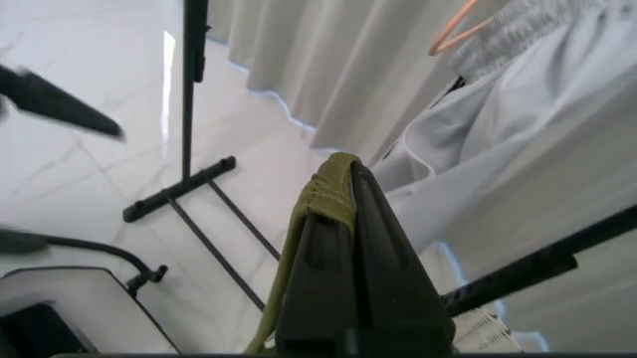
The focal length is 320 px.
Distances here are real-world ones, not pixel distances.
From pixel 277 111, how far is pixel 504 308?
1.211 meters

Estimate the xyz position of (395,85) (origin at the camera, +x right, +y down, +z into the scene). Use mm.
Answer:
(266, -314, 1068)

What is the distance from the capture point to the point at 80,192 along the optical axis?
0.939m

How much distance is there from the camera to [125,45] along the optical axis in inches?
53.09

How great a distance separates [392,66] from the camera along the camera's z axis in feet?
3.426

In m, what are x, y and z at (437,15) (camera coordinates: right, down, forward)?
(0.337, -0.455, 0.881)

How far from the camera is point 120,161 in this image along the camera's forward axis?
1.040 meters

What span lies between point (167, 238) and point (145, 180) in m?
0.219

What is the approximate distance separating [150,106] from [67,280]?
2.562ft

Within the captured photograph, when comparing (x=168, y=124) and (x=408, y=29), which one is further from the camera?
(x=168, y=124)

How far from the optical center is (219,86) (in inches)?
54.80

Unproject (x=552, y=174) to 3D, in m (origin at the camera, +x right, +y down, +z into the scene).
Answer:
(0.661, -0.012, 0.881)

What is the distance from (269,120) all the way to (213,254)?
2.101ft

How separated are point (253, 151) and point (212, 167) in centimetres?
19.5

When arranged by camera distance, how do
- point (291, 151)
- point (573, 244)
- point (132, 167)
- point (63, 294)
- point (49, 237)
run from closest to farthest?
point (573, 244) → point (63, 294) → point (49, 237) → point (132, 167) → point (291, 151)

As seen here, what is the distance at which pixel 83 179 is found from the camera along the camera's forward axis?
3.161 feet

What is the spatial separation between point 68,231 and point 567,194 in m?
1.390

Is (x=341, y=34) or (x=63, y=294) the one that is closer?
(x=63, y=294)

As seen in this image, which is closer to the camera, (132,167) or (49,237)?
(49,237)

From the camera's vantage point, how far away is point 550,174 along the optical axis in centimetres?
88.4

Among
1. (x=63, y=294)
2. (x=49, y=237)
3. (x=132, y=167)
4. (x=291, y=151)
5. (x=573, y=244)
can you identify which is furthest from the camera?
(x=291, y=151)

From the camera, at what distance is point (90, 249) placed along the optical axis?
33.80 inches

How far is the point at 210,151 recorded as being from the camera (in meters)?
1.186
